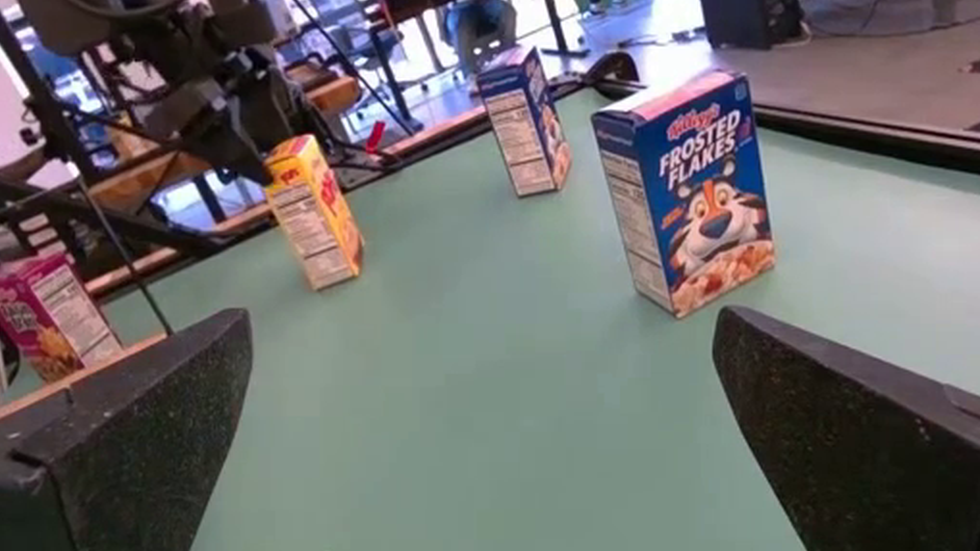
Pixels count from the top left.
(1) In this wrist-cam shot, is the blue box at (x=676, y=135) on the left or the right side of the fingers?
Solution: Right for the blue box at (x=676, y=135).
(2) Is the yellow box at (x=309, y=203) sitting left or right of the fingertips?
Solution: I'm going with left.
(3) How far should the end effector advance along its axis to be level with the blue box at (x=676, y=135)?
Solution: 22.9 centimeters forward.
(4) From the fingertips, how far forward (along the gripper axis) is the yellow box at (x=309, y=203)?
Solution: The yellow box at (x=309, y=203) is 41.6 centimeters ahead.
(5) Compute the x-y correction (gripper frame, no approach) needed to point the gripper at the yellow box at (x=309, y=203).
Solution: Move 12.4 centimeters left and 10.3 centimeters down.
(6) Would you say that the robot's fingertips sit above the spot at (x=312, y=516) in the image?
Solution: Yes.
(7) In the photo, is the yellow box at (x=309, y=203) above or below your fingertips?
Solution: The yellow box at (x=309, y=203) appears above the fingertips in the photo.
